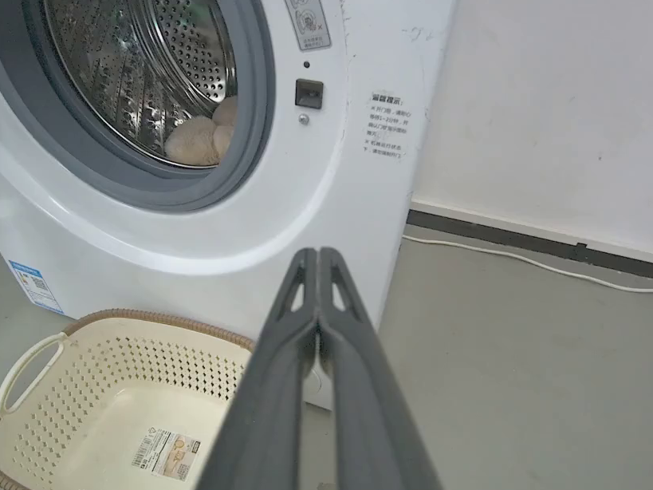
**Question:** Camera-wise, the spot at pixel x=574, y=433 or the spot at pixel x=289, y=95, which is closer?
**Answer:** the spot at pixel x=289, y=95

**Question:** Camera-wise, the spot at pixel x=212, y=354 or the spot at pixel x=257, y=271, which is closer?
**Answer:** the spot at pixel x=257, y=271

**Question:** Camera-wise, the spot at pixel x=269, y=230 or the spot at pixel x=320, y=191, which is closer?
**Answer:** the spot at pixel x=320, y=191

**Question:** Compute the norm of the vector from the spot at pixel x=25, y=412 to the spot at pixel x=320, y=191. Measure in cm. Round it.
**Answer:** around 45cm

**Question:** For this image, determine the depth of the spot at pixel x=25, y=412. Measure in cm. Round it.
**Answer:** around 45cm

